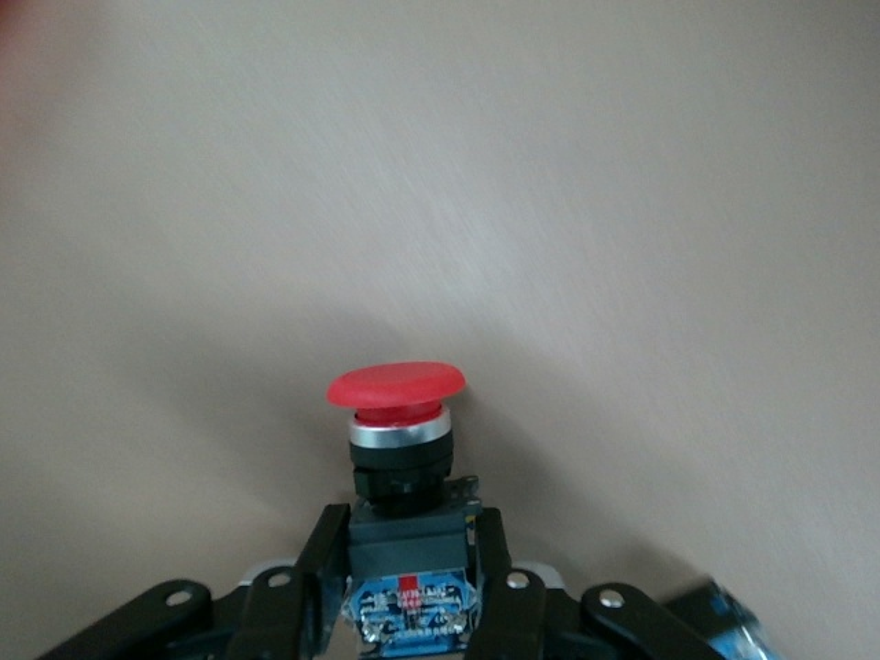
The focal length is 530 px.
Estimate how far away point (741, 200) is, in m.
0.177
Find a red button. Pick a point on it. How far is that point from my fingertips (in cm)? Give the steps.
Where the fingertips would meet: at (410, 537), depth ≈ 16.4 cm
Red button: at (398, 392), depth ≈ 14.5 cm
Ahead = object depth − fingertip depth = 14.5 − 16.4 = -1.9 cm
Right of the fingertips ≈ -0.2 cm
Down from the fingertips ≈ -4.7 cm
Total distance = √(ahead² + right² + down²) = √((-1.9)² + (-0.2)² + (-4.7)²) = 5.1 cm
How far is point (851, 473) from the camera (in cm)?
18.0
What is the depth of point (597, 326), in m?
0.178
